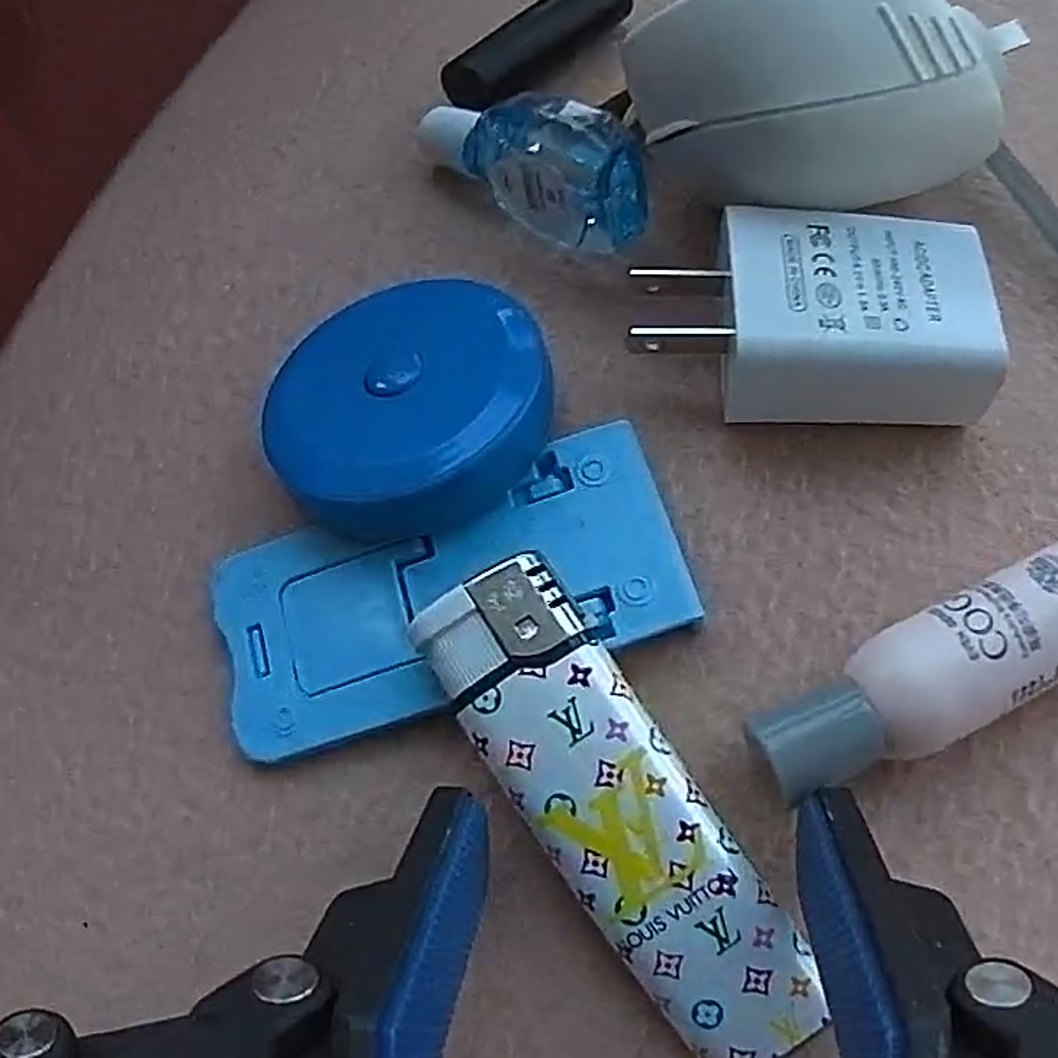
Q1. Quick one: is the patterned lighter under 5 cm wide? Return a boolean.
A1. true

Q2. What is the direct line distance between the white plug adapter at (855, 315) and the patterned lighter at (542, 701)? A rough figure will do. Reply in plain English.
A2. Around 8 cm.

